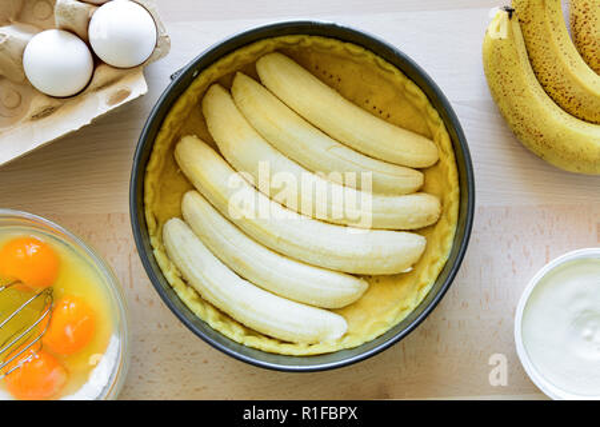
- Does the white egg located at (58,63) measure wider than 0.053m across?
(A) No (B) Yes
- A
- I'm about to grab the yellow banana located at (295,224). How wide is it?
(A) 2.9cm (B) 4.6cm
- A
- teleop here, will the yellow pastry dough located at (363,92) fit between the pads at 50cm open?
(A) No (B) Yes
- B
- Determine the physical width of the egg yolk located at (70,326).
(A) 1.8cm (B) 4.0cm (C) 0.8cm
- B
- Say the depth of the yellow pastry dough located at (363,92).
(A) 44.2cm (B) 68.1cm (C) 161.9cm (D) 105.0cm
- B
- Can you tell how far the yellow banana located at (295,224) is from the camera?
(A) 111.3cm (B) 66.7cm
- B
